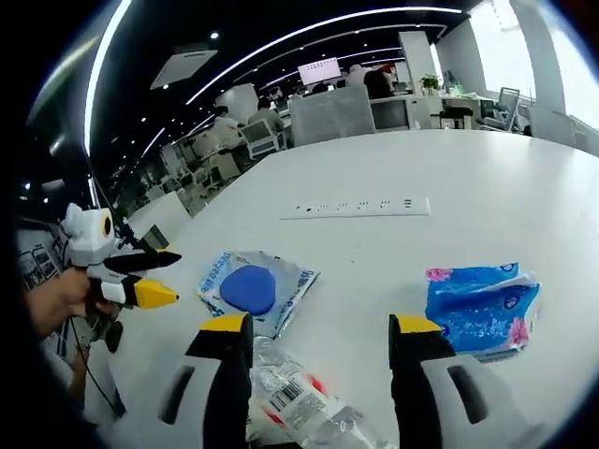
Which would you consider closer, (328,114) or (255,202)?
(255,202)

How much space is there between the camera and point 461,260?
0.692ft

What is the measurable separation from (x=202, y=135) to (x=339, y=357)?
5032 millimetres

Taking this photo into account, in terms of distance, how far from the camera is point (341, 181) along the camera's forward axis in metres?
0.487

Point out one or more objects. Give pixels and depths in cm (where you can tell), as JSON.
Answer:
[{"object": "crinkled clear wrapper", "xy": [290, 393]}, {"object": "white power strip", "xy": [360, 207], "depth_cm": 37.7}, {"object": "blue tissue pack", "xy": [483, 309]}]

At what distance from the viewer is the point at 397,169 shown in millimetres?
456

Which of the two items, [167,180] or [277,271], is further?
[167,180]

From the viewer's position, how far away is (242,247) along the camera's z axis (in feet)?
1.283

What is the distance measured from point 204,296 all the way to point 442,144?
77.3cm

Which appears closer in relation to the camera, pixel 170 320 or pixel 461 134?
pixel 170 320

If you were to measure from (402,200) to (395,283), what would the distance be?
0.187 meters

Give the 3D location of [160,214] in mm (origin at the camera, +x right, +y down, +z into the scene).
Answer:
(-1525, -130, 1501)

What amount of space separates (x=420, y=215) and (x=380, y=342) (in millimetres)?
223

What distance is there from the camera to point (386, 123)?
1.354 metres

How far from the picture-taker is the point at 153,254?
0.725ft

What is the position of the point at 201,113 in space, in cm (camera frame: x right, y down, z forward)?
(-297.7, -298.7, 389.4)

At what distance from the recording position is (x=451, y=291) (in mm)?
142

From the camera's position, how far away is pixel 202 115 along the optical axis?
12.899 feet
